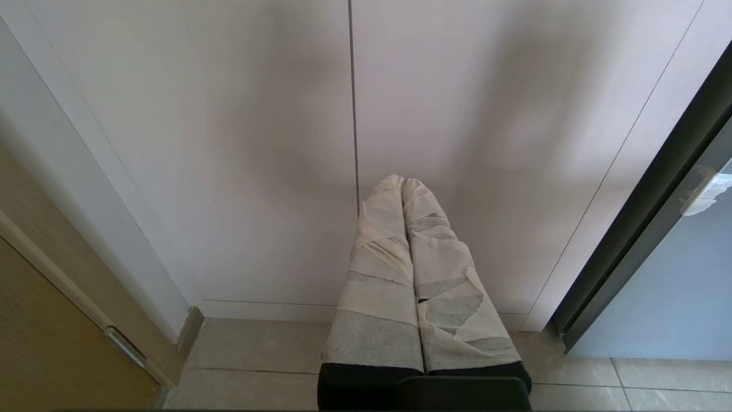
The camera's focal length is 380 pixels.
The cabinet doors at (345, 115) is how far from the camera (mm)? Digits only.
627
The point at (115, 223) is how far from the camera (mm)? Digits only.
743
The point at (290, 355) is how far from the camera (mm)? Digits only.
1055
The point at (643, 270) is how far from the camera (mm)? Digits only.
766
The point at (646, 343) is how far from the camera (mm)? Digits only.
983
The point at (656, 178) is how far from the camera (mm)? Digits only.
707
